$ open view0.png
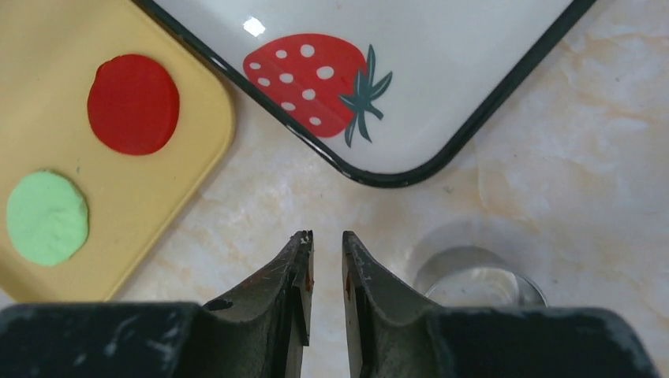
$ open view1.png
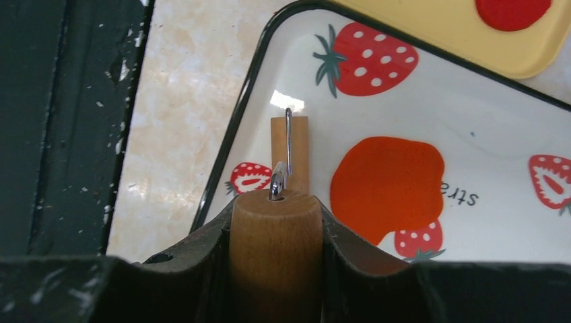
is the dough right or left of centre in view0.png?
Left
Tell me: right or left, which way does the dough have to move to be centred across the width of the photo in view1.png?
Left
